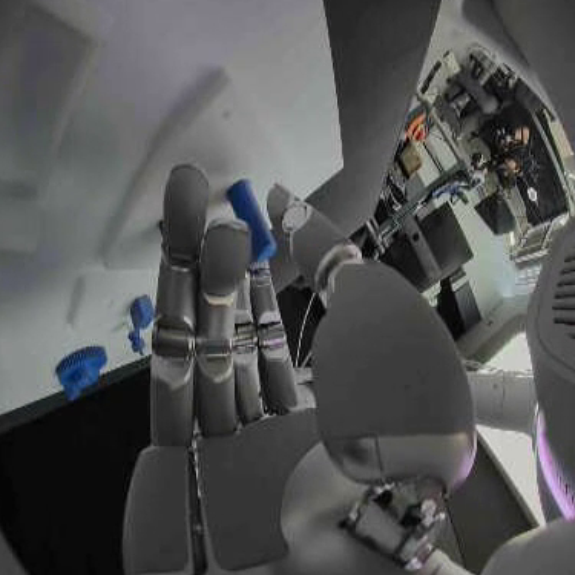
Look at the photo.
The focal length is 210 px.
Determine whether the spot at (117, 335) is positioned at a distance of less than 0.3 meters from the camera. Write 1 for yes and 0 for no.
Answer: 1
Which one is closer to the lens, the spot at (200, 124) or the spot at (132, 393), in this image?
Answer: The spot at (200, 124)
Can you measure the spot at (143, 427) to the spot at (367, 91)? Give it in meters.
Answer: 0.906 meters
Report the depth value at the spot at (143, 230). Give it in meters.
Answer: 0.103 meters
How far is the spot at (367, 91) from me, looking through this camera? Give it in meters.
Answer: 0.122 meters
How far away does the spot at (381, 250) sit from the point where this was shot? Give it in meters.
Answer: 1.077 meters
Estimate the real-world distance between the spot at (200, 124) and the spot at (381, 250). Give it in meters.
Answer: 1.153 meters
